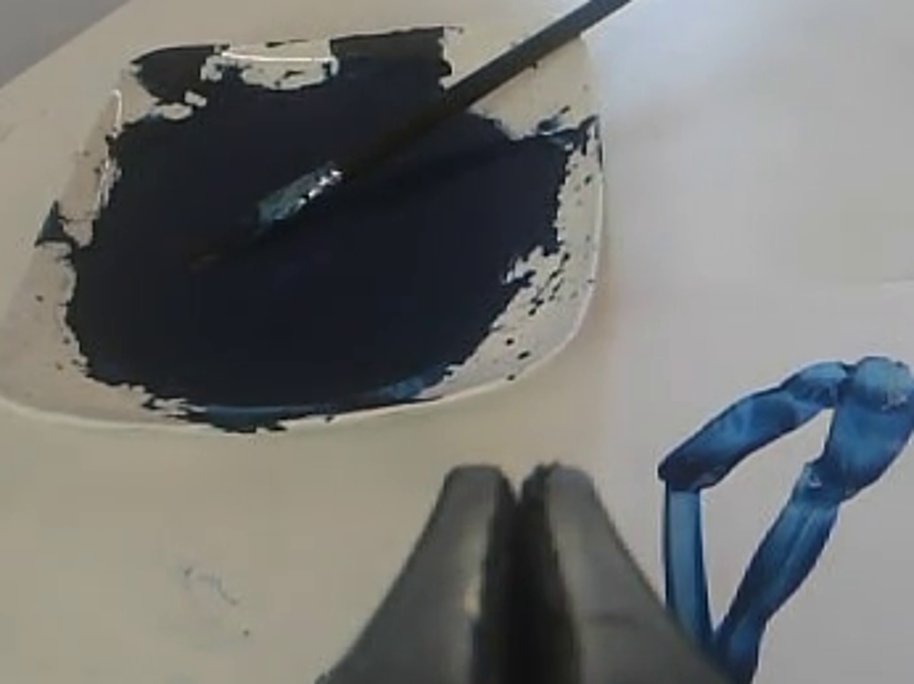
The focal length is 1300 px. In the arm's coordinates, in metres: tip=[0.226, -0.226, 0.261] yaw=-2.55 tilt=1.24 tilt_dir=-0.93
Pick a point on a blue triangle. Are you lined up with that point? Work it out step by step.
Blue triangle: at (780, 503)
Where the gripper would land if it went straight down: below the image
Error right in the image ≈ 0.054 m
Error up in the image ≈ 0.191 m
Image right, in the arm's axes = (cos(yaw), sin(yaw)) = (cos(-2.55), sin(-2.55)) = (-0.830, -0.558)
Image up, in the arm's axes = (-sin(yaw), cos(yaw)) = (0.558, -0.830)
Move = error right * image right + error up * image up = 0.054 * (-0.830, -0.558) + 0.191 * (0.558, -0.830) = (0.062, -0.189) m
New position = tip + move = (0.226, -0.226) + (0.062, -0.189) = (0.288, -0.415) m
Length of the move = sqrt(0.062^2 + (-0.189)^2) = 0.199 m
Lined up (within 0.02 m)? 0.199 >= 0.02, so no
